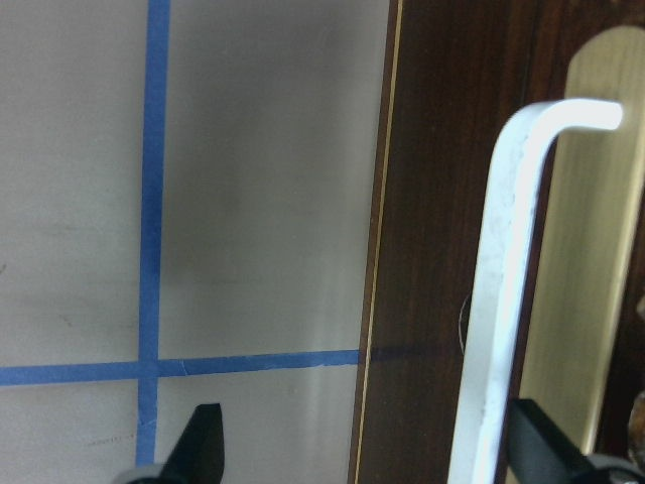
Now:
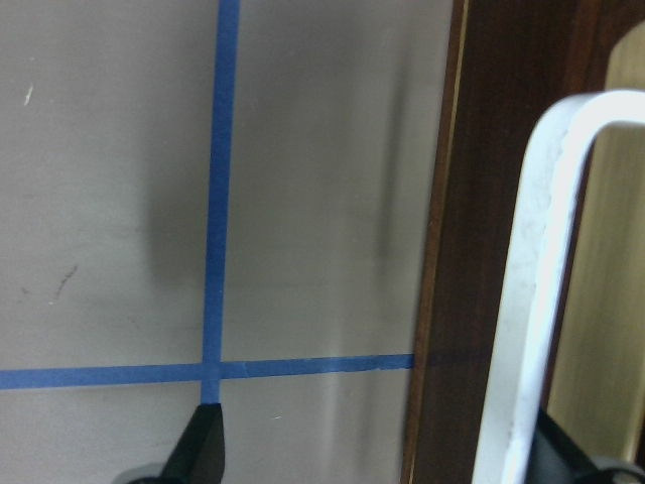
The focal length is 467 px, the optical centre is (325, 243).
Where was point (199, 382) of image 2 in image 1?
[136, 381]
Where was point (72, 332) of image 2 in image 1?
[2, 331]
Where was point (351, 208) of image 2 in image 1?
[290, 205]
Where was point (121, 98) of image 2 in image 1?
[48, 95]
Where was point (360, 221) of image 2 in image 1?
[299, 218]
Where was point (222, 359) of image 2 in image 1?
[159, 357]
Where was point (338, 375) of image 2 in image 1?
[281, 372]
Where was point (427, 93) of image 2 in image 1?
[365, 91]
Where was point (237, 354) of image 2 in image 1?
[175, 352]
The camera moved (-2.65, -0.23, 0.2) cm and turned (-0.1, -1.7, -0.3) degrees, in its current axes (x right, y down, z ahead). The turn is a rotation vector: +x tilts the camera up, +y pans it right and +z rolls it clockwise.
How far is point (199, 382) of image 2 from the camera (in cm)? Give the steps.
In image 1: (136, 381)
Lens distortion: small
Without the rotation = (136, 381) rotated by (0.1, 1.7, 0.3) degrees = (151, 378)
Disparity in x = 151 - 199 = -48 px
Pixels from centre = 151 - 325 = -174 px
Depth = (focal length * move right - pixels from centre * move ahead) / disparity = (467 * (-2.65) - (-174) * 0.2) / (-48) = (-1237.55 - (-34.8)) / (-48) = -1202.75 / (-48) = 25.1 cm
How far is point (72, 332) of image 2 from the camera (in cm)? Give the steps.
In image 1: (2, 331)
Lens distortion: small
Without the rotation = (2, 331) rotated by (0.1, 1.7, 0.3) degrees = (22, 327)
Disparity in x = 22 - 72 = -50 px
Pixels from centre = 22 - 325 = -303 px
Depth = (focal length * move right - pixels from centre * move ahead) / disparity = (467 * (-2.65) - (-303) * 0.2) / (-50) = (-1237.55 - (-60.6)) / (-50) = -1176.95 / (-50) = 23.5 cm
